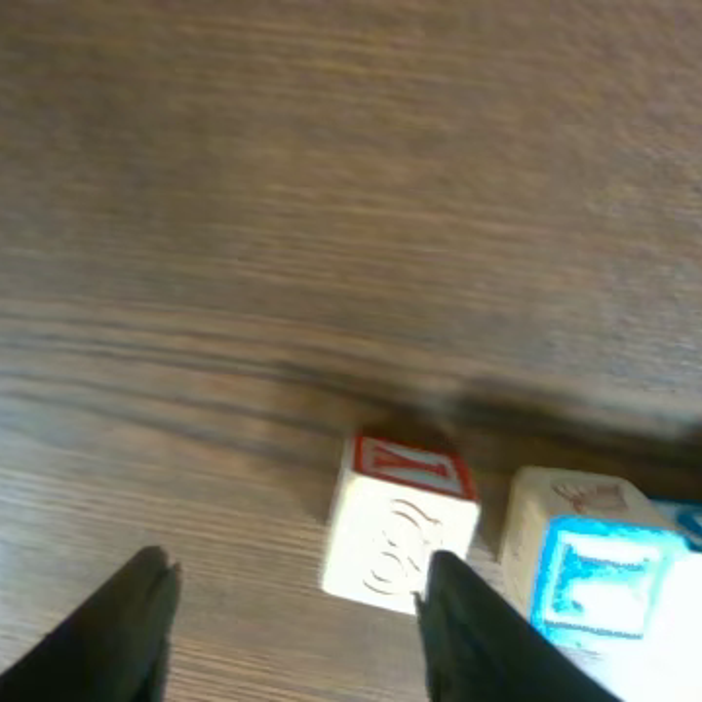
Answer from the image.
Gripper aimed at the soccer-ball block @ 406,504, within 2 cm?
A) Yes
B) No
B
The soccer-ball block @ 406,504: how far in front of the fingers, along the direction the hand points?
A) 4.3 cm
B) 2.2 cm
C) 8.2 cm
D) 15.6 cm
A
